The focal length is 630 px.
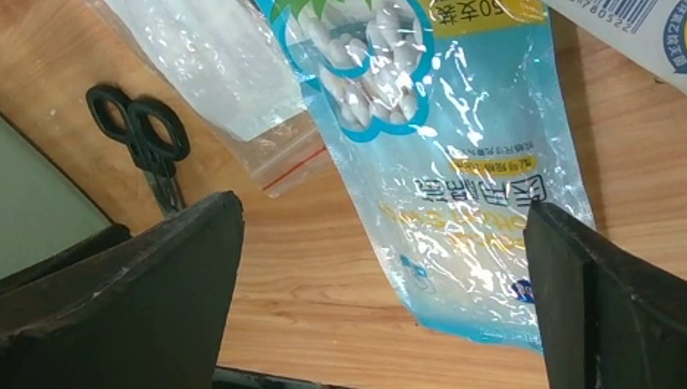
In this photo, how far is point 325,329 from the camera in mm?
344

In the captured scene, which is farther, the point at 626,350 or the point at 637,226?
the point at 637,226

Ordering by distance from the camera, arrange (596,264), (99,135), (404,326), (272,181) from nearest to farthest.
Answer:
1. (596,264)
2. (272,181)
3. (404,326)
4. (99,135)

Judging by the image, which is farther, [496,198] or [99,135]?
[99,135]

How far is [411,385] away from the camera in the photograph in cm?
33.0

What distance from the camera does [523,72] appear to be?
6.26 inches

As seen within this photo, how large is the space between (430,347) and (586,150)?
0.148 meters

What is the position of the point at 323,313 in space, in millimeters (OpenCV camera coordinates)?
(-9, 60, 334)

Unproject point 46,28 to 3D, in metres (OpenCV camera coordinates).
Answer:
(-0.142, -0.080, 0.309)

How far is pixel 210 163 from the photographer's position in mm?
303

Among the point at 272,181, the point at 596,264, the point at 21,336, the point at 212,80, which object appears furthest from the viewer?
the point at 272,181

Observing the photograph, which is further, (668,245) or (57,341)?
(668,245)

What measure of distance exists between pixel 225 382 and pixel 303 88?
35.7 centimetres

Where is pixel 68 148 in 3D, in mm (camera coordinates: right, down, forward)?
(-161, -28, 386)

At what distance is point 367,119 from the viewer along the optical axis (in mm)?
197

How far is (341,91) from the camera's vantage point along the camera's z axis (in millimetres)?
199

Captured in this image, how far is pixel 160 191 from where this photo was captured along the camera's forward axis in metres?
0.340

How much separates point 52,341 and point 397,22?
12.4cm

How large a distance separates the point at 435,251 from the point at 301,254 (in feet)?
0.319

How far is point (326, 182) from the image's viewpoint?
10.22 inches

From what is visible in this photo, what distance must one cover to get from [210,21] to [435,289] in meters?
0.130

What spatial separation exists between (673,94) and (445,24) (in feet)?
0.200

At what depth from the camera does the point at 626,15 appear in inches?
4.97
